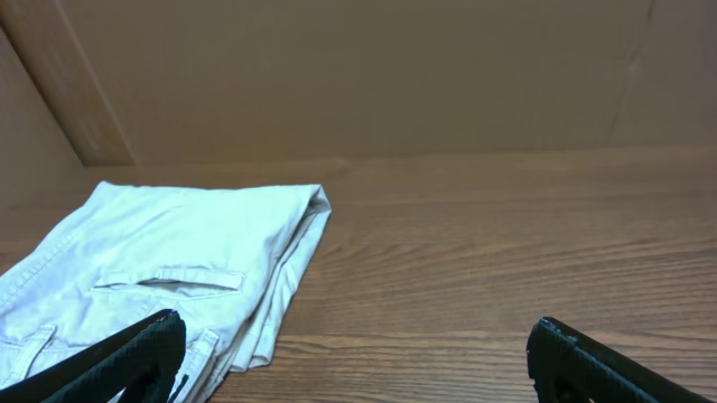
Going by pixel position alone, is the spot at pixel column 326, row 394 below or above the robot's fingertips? below
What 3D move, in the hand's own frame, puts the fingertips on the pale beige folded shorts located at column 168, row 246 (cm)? 18.5 left, 12.0 down, 22.4 forward
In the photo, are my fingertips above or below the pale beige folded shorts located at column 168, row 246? below
